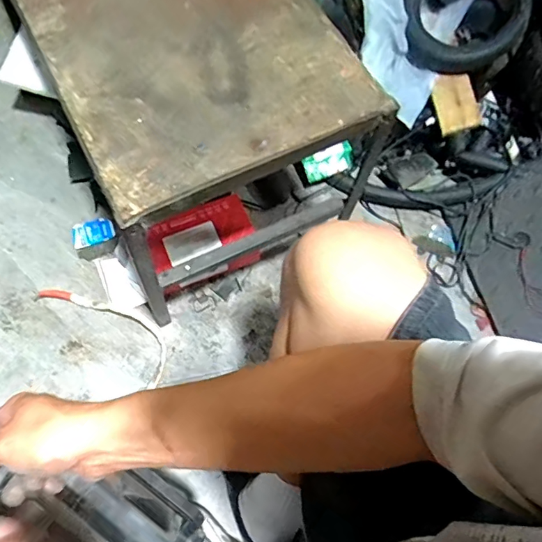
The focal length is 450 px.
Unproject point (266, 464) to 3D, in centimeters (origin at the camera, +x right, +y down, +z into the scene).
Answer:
(-0.4, 14.7, 33.4)

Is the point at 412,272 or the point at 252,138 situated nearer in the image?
the point at 412,272

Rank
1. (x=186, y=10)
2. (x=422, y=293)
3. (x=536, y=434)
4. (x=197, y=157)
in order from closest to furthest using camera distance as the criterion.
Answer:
(x=536, y=434) → (x=422, y=293) → (x=197, y=157) → (x=186, y=10)

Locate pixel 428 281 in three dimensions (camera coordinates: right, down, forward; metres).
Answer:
(0.130, 0.012, 0.402)

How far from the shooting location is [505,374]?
278 millimetres

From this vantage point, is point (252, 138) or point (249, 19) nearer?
point (252, 138)

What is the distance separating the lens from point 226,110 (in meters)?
0.544

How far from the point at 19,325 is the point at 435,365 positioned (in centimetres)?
72.2

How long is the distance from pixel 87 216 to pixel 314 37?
52.2 centimetres

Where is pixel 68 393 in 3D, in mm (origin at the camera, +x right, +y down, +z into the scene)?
(-347, 210, 725)

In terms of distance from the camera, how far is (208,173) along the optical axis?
50.3 centimetres

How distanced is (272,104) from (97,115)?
20.3 centimetres

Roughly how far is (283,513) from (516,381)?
15.20 inches

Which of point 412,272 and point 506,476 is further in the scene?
point 412,272

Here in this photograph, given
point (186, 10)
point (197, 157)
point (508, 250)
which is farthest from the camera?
point (508, 250)

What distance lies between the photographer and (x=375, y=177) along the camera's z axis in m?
0.975

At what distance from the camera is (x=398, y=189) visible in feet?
3.151

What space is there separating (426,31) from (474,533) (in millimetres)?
932

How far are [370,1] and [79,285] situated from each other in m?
0.760

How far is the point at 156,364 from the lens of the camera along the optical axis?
0.765 metres

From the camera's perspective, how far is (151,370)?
761 mm

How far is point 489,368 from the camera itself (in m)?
0.286

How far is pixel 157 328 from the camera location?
0.766m
